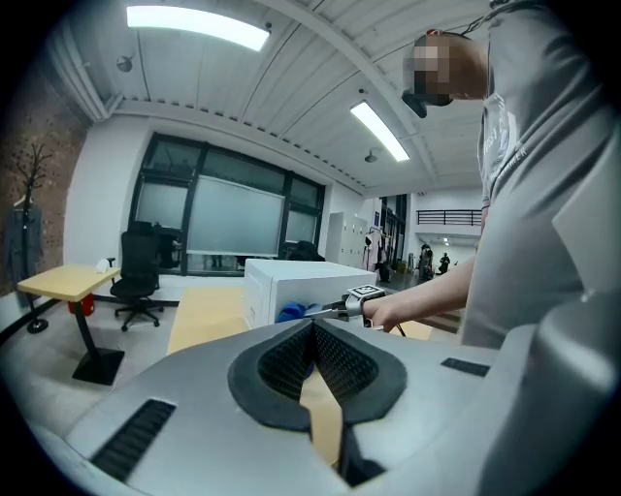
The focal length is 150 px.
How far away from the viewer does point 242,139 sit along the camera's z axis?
1982mm

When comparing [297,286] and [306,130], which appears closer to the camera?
[297,286]

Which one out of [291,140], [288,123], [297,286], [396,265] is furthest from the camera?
[396,265]

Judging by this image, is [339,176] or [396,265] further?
[396,265]

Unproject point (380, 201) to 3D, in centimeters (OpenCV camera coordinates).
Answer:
(240.4, -165.4, 478.1)

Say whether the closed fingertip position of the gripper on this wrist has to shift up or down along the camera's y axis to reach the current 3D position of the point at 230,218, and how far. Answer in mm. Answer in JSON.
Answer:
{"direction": "up", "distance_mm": 581}

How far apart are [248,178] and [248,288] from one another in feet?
9.08

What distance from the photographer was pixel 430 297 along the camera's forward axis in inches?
8.43

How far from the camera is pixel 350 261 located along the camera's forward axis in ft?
10.71

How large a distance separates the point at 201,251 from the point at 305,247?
1923 millimetres

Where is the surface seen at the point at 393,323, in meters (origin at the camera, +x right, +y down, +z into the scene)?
(0.151, 0.141, 0.236)

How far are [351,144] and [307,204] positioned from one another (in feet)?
5.40

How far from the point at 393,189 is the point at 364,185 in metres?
0.85

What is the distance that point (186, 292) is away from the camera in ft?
2.22

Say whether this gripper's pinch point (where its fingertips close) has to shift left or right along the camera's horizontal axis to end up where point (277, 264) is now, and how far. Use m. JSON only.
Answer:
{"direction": "left", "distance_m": 0.133}

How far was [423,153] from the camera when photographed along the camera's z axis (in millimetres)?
1766

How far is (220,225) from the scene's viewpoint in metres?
2.31

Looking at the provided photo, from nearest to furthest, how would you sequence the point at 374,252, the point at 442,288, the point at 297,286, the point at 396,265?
1. the point at 442,288
2. the point at 297,286
3. the point at 374,252
4. the point at 396,265

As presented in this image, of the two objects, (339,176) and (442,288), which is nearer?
(442,288)

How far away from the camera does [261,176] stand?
2735 millimetres

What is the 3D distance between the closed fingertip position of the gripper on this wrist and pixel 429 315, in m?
0.25

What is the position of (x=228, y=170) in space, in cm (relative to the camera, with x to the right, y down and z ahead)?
(-156.1, -144.7, 232.0)

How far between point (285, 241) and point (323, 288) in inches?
108.92

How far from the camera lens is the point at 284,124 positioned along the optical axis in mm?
1923

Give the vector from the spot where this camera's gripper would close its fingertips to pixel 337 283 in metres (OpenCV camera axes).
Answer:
(0.067, 0.056, 0.328)

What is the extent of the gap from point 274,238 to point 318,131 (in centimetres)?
216.6

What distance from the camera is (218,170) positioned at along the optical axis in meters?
2.22
